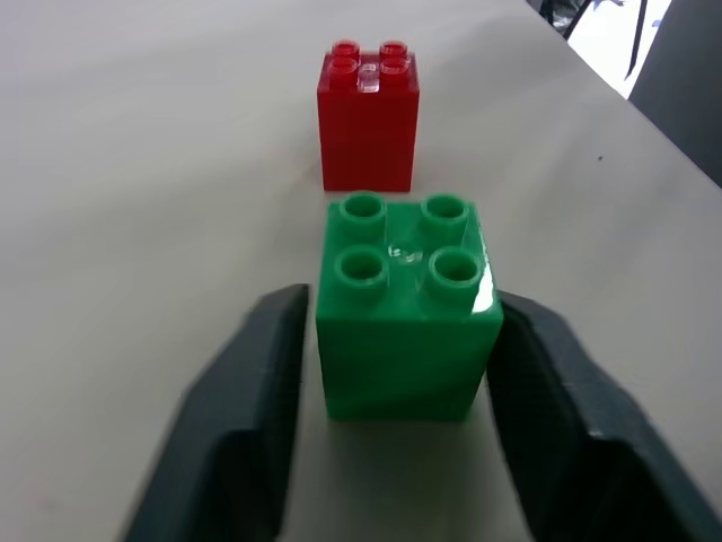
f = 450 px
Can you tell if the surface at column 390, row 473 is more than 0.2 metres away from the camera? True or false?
False.
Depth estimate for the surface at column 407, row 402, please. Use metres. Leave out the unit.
0.095
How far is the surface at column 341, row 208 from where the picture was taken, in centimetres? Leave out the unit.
9.2
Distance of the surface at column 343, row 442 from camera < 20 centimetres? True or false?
True.
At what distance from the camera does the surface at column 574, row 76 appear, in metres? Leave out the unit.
0.232
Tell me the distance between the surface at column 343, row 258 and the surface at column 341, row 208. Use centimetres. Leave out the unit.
1.5
